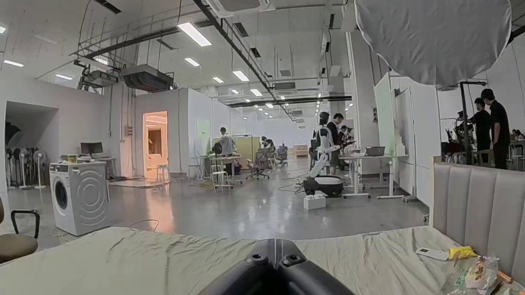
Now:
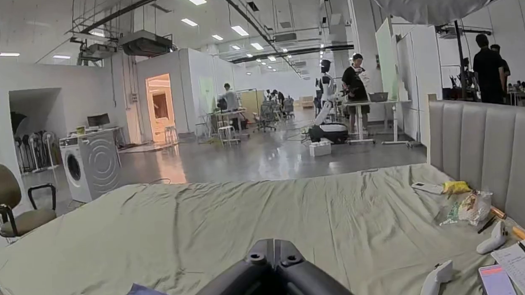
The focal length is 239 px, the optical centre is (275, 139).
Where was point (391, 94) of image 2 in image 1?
[388, 148]
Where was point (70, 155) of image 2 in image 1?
[59, 182]
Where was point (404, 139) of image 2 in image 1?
[399, 193]
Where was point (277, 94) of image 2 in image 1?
[272, 142]
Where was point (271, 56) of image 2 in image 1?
[269, 103]
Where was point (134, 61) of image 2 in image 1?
[134, 94]
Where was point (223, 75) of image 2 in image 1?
[220, 118]
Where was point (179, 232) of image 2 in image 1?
[171, 293]
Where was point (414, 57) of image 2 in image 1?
[413, 111]
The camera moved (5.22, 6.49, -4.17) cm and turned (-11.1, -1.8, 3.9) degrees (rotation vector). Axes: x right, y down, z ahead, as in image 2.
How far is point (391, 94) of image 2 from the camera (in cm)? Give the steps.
Match in image 1: (388, 148)
Lens distortion: too large to triangulate
Depth ≈ 384.8 cm
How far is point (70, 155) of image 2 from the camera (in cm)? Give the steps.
Match in image 1: (59, 182)
Lens distortion: too large to triangulate
Depth ≈ 220.3 cm
